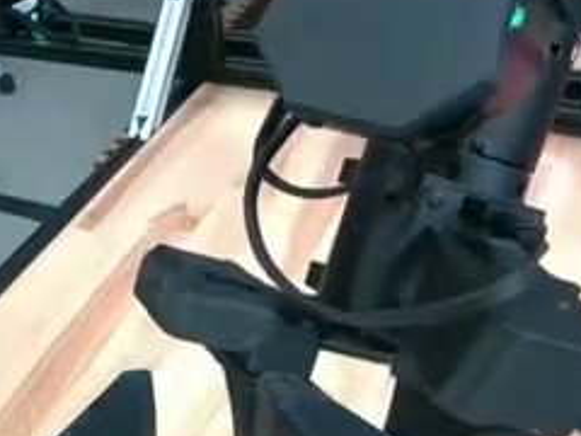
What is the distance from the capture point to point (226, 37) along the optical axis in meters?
0.788

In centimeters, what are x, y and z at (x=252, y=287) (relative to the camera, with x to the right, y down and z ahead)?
(-1.3, 2.2, 25.2)

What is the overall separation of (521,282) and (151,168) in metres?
0.461

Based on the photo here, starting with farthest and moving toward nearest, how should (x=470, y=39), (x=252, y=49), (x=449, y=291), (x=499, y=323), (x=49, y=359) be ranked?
(x=252, y=49)
(x=49, y=359)
(x=449, y=291)
(x=499, y=323)
(x=470, y=39)

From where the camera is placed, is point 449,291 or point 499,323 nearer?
point 499,323

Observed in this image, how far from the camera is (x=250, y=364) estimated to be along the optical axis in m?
0.252

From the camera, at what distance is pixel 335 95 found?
205 millimetres

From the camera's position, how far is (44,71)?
2.775 m

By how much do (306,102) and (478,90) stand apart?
41 mm

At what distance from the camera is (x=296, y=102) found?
209 millimetres

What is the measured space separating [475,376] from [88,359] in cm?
31.3

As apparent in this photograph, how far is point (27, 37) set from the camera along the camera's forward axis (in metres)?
0.846

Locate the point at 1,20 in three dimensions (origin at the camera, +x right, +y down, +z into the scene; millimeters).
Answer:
(-315, -216, 837)

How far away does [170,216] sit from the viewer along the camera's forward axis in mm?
607

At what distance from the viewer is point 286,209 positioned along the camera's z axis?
2.001ft

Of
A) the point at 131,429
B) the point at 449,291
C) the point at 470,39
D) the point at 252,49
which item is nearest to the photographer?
the point at 131,429

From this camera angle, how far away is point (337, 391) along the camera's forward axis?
0.467 meters

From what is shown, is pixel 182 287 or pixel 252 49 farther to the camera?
pixel 252 49

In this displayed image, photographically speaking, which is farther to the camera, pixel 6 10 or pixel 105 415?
pixel 6 10

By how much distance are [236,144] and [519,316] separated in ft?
1.564

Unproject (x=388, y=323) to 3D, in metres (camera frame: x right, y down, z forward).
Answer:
(0.029, 0.033, 0.255)

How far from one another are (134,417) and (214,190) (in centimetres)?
55.1

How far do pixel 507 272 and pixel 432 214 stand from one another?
3.0 cm
